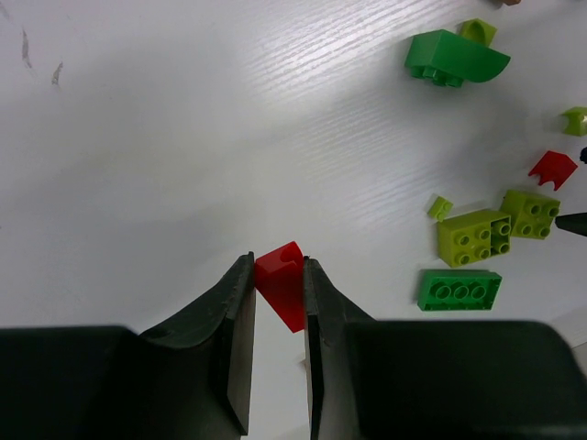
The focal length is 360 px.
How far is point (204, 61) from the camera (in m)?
0.205
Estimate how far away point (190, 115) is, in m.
0.214
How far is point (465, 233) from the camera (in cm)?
25.6
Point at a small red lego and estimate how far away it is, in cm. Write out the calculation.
Location: (555, 167)
Endpoints: (540, 159), (565, 180)
Apparent size = sqrt((565 - 540)^2 + (180 - 159)^2) = 33 px
Physical size ≈ 2.3 cm
Distance = focal length * physical size / apparent size = 360 * 2.3 / 33 = 25.1 cm
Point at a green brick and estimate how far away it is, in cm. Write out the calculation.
Location: (533, 211)
Endpoints: (524, 237), (533, 194)
Apparent size = sqrt((533 - 524)^2 + (237 - 194)^2) = 44 px
Physical size ≈ 3.2 cm
Distance = focal length * physical size / apparent size = 360 * 3.2 / 44 = 26.2 cm
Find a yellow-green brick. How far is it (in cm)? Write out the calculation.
Location: (471, 237)
Endpoints: (438, 246), (510, 227)
Apparent size = sqrt((510 - 438)^2 + (246 - 227)^2) = 74 px
Physical size ≈ 5.2 cm
Distance = focal length * physical size / apparent size = 360 * 5.2 / 74 = 25.3 cm
